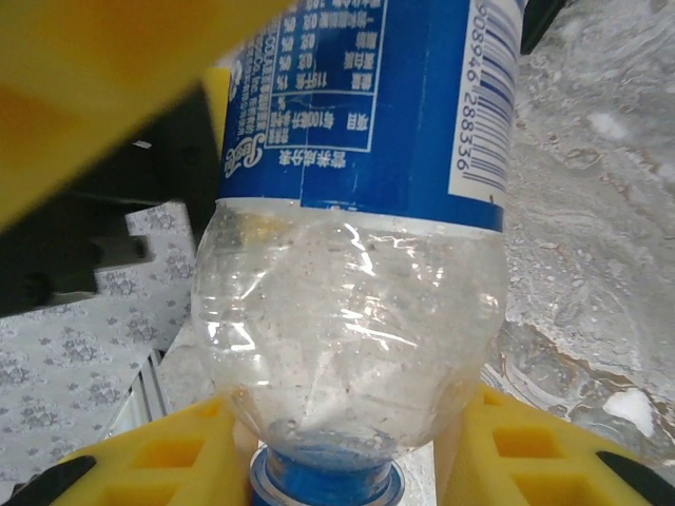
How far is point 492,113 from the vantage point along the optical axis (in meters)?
0.07

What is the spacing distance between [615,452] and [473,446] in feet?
0.07

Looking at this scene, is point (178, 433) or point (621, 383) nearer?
point (178, 433)

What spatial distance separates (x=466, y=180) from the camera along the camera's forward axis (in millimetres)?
73

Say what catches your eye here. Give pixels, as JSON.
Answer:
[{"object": "clear plastic bottle", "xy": [347, 316]}]

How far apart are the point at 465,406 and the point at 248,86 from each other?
0.07m

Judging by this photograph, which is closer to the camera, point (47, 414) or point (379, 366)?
point (379, 366)

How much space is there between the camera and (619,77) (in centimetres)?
27.8

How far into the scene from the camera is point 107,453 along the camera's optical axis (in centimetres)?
6.5

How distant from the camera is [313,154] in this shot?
69 millimetres

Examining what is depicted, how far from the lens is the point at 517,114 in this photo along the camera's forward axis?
0.33 meters

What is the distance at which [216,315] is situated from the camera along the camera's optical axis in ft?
0.25

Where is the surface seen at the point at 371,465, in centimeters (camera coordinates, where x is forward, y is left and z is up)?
(7.3, -0.6, -3.8)

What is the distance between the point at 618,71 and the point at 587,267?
147mm

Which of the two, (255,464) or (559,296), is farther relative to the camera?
(559,296)

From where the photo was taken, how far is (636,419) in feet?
0.64

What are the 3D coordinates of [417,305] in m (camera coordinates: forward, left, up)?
(0.070, -0.013, -0.009)

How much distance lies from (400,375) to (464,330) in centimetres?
1.6
